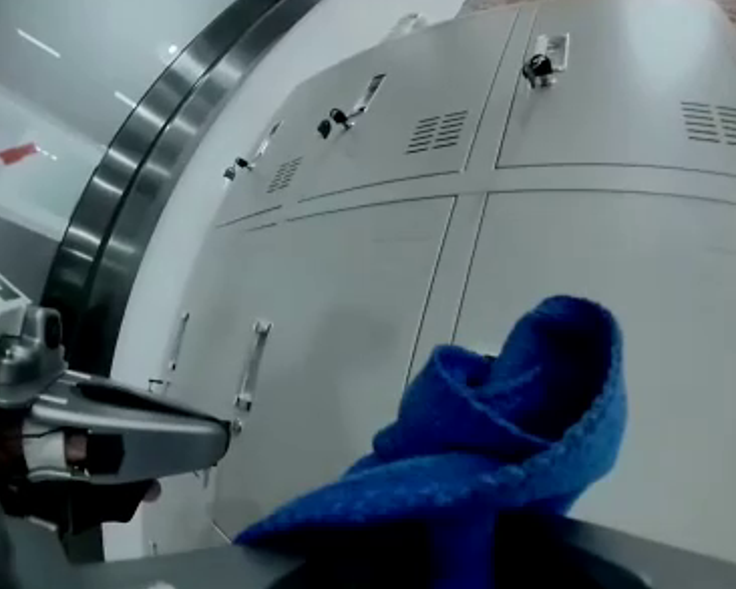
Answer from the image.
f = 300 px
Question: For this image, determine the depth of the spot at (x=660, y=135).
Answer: 179mm

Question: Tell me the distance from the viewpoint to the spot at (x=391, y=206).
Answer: 333mm

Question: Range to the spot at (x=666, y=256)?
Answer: 145mm

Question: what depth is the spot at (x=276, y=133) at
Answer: 693mm

